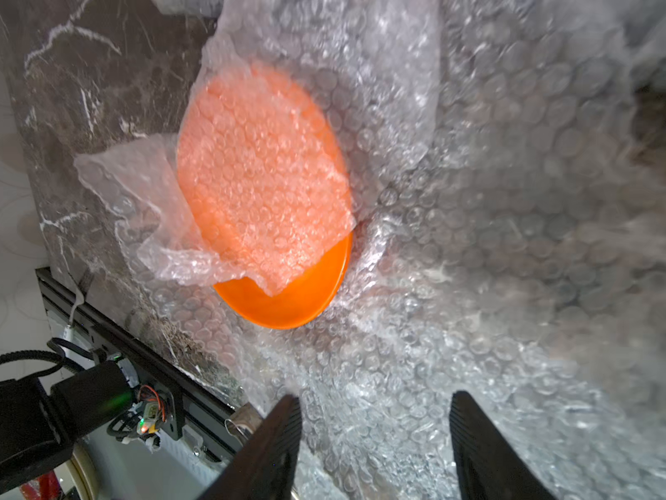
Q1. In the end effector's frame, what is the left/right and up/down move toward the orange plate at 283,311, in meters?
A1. left: 0.062, then down: 0.030

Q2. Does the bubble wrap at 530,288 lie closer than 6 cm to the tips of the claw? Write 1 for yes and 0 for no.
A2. 0

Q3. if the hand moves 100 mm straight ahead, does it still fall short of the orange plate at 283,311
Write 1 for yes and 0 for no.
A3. 0

